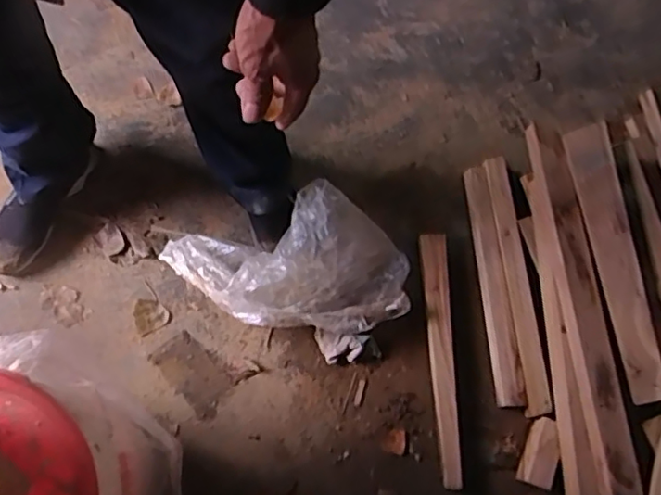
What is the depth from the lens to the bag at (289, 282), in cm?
101.5
